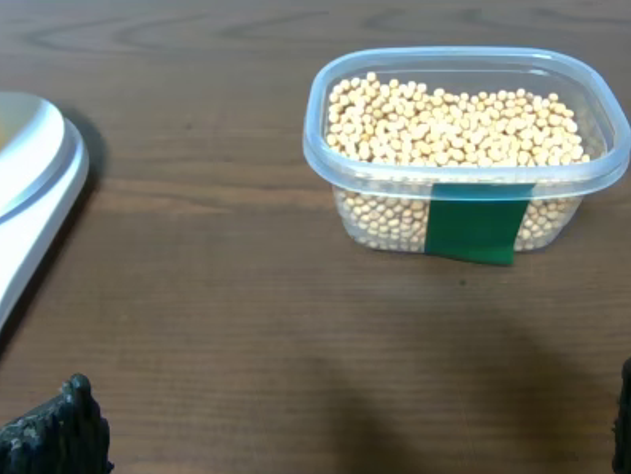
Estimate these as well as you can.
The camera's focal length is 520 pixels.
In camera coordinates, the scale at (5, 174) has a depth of 306 mm.
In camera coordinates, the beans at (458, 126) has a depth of 271 mm.
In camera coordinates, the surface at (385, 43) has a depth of 456 mm.
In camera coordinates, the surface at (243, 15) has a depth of 518 mm.
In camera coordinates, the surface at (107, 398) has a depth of 244 mm.
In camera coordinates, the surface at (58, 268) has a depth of 304 mm.
